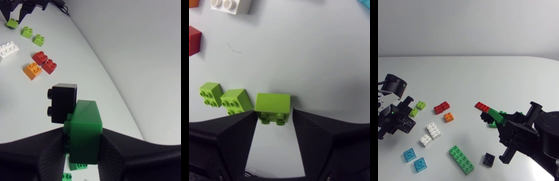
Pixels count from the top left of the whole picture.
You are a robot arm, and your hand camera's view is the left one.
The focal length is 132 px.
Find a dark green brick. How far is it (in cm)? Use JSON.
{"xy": [87, 127], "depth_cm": 7.5}
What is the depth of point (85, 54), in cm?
65.8
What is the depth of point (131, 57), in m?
0.698
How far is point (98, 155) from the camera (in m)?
0.079
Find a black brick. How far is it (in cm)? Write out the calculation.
Pixel: (62, 102)
Edge pixels: (51, 103), (75, 103)
Apparent size = 75 - 51 = 24 px
Physical size: about 2.0 cm
Depth = focal length * physical size / apparent size = 132 * 2.0 / 24 = 11.0 cm
